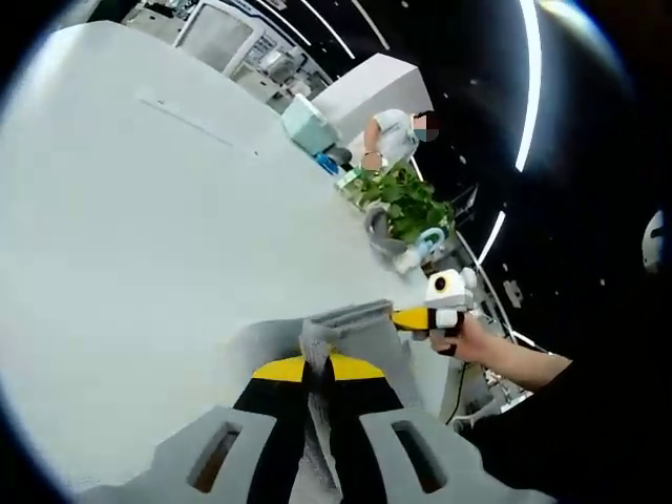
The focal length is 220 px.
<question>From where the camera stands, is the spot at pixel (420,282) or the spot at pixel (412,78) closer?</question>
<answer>The spot at pixel (420,282).</answer>
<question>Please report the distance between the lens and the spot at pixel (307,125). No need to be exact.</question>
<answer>It's roughly 641 mm from the lens.</answer>
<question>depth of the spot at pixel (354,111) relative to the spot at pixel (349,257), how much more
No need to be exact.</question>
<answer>I'd say 2290 mm.</answer>
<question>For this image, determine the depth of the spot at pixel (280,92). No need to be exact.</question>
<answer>The depth is 2065 mm.</answer>
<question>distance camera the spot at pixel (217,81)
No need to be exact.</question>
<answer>454 mm.</answer>
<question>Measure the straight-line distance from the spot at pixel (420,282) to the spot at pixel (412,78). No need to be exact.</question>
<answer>About 3212 mm apart.</answer>
